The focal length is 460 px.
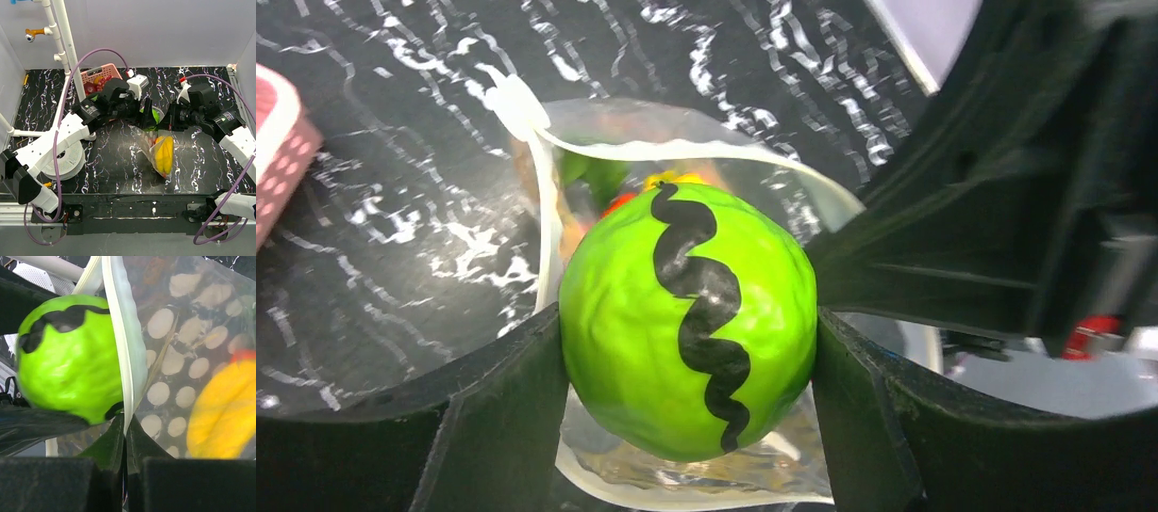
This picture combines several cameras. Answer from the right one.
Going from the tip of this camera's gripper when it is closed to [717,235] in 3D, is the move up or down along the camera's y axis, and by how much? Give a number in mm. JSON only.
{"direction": "up", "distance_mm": 24}

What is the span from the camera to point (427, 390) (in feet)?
0.26

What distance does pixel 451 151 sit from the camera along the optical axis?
1.146 feet

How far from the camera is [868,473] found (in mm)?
94

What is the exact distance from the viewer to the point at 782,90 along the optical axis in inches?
18.70

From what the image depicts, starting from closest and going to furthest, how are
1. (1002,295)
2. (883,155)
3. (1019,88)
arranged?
(1019,88)
(1002,295)
(883,155)

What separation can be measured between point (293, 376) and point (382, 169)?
152 mm

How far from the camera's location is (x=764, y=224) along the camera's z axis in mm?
124

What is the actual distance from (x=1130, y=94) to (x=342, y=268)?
1.331 ft

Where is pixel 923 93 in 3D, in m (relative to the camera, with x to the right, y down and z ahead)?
(0.275, -0.204, 0.558)

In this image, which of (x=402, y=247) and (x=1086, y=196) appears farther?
(x=402, y=247)

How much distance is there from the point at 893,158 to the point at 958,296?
0.05 m

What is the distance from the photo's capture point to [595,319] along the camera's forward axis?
11.2 centimetres

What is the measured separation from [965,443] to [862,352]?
0.138 ft

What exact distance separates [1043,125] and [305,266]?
40.4cm

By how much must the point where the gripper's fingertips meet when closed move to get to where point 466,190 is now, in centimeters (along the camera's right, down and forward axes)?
(-17.6, -7.1, 20.2)

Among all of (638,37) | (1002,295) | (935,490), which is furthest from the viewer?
(638,37)

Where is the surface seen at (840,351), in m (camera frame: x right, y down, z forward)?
(0.034, 0.022, 0.112)

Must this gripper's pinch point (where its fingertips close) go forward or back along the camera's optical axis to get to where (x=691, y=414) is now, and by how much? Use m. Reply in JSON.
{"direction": "back", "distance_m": 0.036}

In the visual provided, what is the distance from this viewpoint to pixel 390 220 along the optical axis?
1.084 feet

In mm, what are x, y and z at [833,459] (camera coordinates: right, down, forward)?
(34, 51, 116)

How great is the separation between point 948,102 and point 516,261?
0.32 m

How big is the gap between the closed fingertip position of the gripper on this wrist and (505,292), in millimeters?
256

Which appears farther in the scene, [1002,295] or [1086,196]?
[1002,295]

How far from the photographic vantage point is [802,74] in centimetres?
48.7

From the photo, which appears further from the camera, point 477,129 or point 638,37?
point 638,37

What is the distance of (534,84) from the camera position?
14.84 inches
